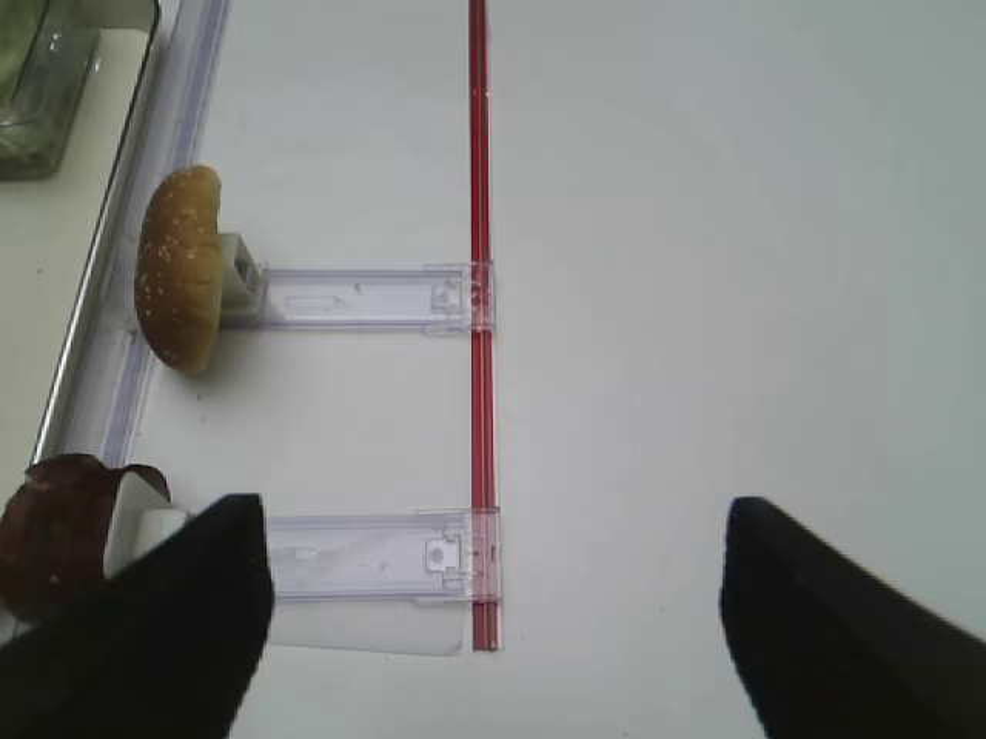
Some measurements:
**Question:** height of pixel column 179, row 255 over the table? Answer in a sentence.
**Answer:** Relative to the table, the height of pixel column 179, row 255 is 0.072 m.

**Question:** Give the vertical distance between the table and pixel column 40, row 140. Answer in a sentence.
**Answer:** Measured up from the table, pixel column 40, row 140 is at 0.020 m.

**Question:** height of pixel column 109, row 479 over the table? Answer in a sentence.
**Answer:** Measured up from the table, pixel column 109, row 479 is at 0.049 m.

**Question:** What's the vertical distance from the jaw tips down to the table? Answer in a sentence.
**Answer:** To bring its tips level with the table, the hand must descend 0.207 m.

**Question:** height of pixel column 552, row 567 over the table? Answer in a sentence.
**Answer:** Relative to the table, the height of pixel column 552, row 567 is 0.000 m.

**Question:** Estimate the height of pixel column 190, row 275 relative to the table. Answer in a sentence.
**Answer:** Relative to the table, the height of pixel column 190, row 275 is 0.069 m.

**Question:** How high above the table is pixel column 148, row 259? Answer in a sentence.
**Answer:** Relative to the table, the height of pixel column 148, row 259 is 0.063 m.

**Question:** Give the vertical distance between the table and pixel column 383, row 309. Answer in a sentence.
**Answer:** Pixel column 383, row 309 is 0.000 m above the table.

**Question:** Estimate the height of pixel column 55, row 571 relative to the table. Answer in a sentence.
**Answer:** Pixel column 55, row 571 is 0.053 m above the table.

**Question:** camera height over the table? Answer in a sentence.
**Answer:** The lens's height over the table is 0.328 m.

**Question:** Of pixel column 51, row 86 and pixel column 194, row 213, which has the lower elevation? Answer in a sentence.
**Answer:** The one that's lower is pixel column 51, row 86.

